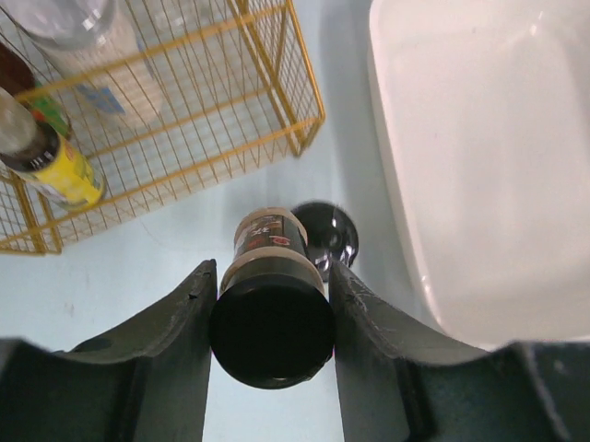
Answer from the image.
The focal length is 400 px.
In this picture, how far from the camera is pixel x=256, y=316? approximately 11.5cm
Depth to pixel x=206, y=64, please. approximately 40.8cm
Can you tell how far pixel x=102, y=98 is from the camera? approximately 29.2cm
